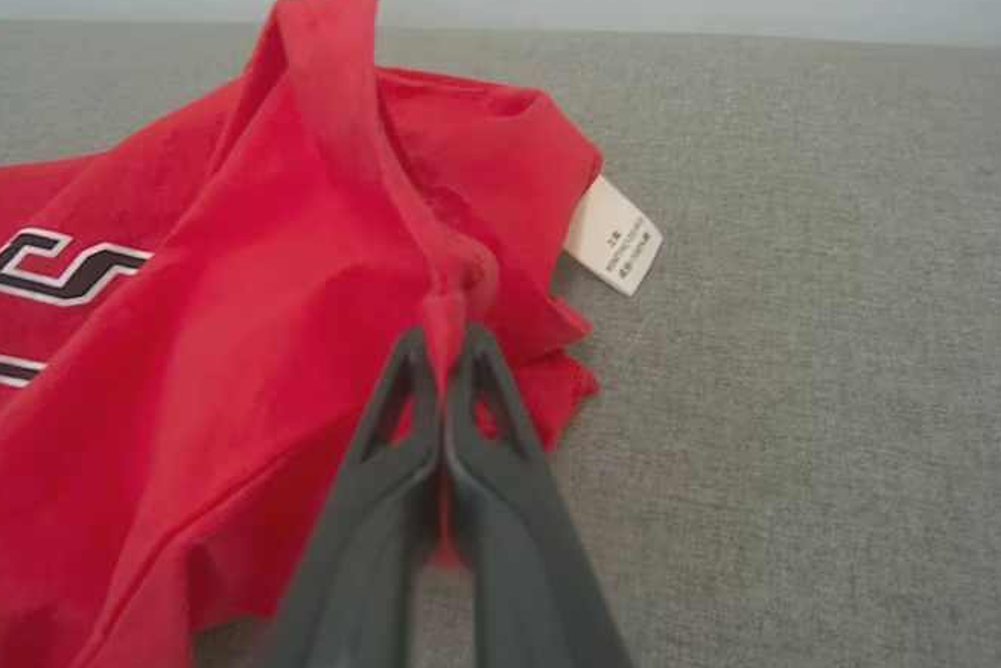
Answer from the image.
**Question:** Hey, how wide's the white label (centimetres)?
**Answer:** 3.0 cm or so.

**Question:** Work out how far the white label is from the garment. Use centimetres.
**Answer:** ~13.9 cm

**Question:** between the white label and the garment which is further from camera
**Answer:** Looks like the white label.

